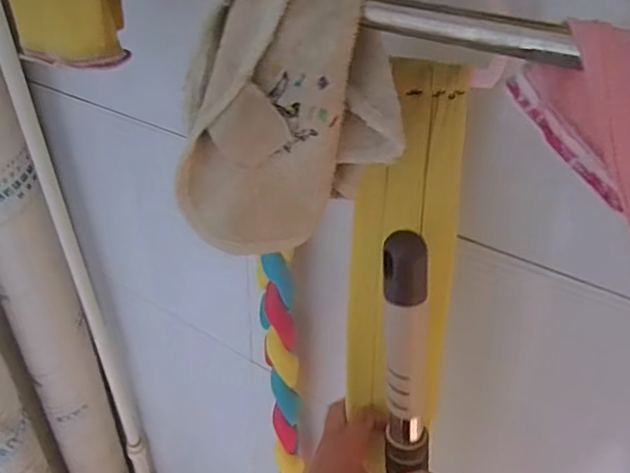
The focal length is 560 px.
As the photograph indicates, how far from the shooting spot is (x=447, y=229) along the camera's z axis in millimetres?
400

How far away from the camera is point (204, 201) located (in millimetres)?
306

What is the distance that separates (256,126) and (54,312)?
692mm

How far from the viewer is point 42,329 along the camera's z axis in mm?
848

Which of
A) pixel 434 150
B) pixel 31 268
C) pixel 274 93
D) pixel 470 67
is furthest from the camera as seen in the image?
pixel 31 268

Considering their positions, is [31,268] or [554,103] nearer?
[554,103]

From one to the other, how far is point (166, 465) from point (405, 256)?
1.02 m

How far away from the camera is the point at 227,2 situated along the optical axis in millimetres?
275

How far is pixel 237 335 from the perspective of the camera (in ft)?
3.88

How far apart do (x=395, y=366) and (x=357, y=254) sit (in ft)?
0.28

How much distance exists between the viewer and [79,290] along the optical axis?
2.743ft

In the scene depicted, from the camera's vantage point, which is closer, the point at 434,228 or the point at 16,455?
the point at 434,228

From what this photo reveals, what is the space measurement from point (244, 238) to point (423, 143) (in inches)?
5.67

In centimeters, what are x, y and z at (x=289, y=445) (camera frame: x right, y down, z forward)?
(-3.2, 25.1, 67.5)

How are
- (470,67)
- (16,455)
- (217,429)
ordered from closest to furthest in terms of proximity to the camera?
1. (470,67)
2. (16,455)
3. (217,429)

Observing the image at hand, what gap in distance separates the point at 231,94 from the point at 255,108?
1.4 centimetres

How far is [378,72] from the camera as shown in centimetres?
29.5

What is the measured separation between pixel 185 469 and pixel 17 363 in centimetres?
49.5

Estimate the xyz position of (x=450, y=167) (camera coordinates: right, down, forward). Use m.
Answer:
(0.089, -0.046, 0.380)

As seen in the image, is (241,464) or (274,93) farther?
(241,464)

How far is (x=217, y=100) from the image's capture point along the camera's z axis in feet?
0.92

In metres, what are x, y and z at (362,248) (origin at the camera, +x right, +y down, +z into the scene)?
(0.035, 0.009, 0.430)

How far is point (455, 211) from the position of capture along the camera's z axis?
1.294 feet
